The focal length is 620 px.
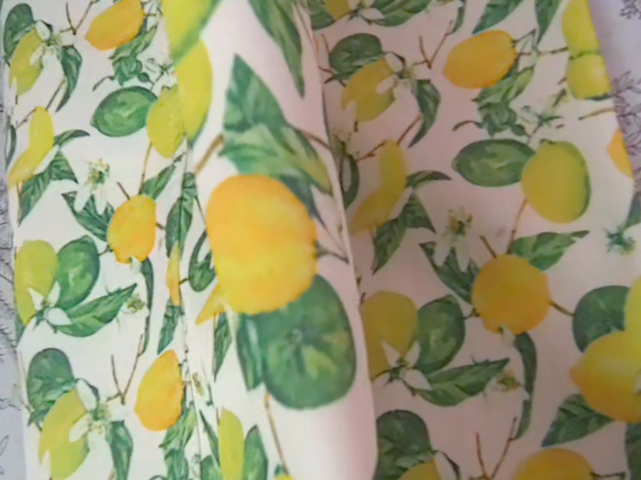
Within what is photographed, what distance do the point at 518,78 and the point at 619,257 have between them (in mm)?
68

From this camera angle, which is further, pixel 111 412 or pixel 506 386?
pixel 111 412

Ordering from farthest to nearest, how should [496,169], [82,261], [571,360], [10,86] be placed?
[10,86], [82,261], [496,169], [571,360]

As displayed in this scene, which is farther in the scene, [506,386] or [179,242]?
[179,242]

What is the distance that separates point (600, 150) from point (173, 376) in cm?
14.7

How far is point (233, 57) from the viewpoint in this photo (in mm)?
119

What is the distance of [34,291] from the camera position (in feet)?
0.772

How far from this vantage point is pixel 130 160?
0.763ft

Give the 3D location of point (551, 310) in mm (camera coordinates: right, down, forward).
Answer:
(69, 20, 178)

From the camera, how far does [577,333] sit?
172mm

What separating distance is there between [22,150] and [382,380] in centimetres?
16.8

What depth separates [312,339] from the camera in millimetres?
97

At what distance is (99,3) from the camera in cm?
26.5

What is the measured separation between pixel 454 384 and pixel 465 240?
0.140 feet

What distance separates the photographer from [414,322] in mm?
195

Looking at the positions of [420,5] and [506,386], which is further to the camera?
[420,5]

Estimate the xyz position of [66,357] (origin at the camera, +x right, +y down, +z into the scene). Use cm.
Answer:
(-8.7, 3.9, 22.0)

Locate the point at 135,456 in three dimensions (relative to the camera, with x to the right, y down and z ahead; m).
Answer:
(-0.058, 0.065, 0.196)

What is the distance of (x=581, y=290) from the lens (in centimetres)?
17.6

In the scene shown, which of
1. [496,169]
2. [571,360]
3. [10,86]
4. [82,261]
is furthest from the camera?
[10,86]

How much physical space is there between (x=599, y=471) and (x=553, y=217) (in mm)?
70

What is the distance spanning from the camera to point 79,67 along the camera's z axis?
258mm

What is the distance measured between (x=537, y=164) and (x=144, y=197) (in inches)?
5.24
